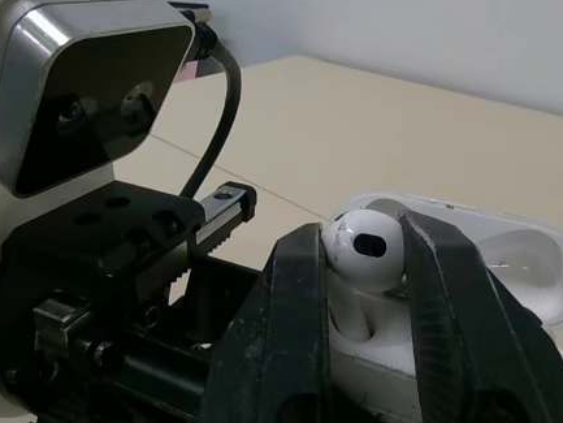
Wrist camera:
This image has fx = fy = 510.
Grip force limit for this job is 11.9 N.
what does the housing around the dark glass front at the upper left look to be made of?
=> silver metal
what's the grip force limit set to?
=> The grip force limit is set to 11.9 N.
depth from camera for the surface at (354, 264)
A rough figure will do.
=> It's 0.09 metres away.
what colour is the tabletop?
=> beige
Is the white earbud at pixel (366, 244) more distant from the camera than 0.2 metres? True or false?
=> false
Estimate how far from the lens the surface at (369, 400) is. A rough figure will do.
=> Close to 0.09 metres.
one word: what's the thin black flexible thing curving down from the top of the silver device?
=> cable
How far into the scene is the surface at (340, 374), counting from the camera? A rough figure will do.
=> Close to 0.09 metres.
